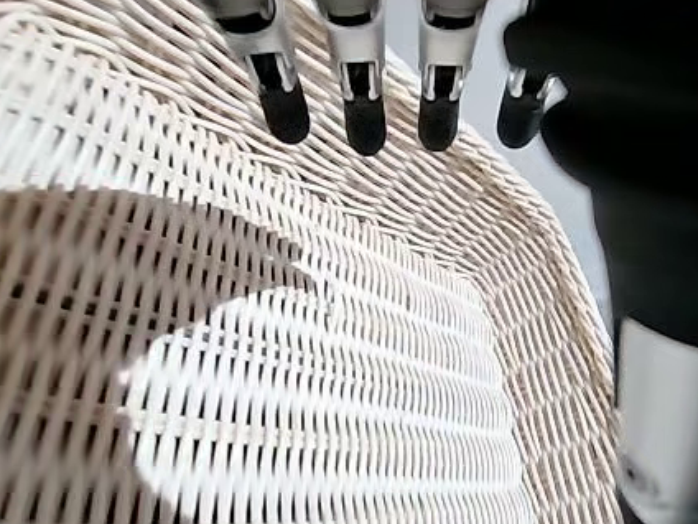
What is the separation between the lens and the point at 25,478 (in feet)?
0.410

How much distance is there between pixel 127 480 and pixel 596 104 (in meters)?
0.143

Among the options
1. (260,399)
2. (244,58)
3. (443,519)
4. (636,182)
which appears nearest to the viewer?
(636,182)

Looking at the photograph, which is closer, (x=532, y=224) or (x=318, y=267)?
(x=318, y=267)

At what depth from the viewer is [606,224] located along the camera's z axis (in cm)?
5.9

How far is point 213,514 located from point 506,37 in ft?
0.491

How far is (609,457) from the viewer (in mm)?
258

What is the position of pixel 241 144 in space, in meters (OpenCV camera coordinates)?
(-0.046, -0.051, 0.228)

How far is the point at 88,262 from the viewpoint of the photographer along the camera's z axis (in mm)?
160

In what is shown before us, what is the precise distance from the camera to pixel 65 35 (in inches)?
7.17

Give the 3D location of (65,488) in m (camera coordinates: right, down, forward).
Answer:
(-0.070, 0.056, 0.129)

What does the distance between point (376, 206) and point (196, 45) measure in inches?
4.48

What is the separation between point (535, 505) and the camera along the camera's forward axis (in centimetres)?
26.2

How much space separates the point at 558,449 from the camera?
10.59 inches

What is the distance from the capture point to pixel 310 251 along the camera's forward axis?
0.776 feet

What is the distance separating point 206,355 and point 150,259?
3.7cm

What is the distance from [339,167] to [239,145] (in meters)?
0.049

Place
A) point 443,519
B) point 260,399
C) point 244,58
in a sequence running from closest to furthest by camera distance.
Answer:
point 244,58 < point 260,399 < point 443,519

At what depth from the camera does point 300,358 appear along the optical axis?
20.7 cm

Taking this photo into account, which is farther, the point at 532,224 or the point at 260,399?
the point at 532,224

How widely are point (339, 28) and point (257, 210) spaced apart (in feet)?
0.371

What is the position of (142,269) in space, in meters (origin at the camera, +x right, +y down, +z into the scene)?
(-0.068, 0.003, 0.173)

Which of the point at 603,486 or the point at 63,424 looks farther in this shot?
the point at 603,486
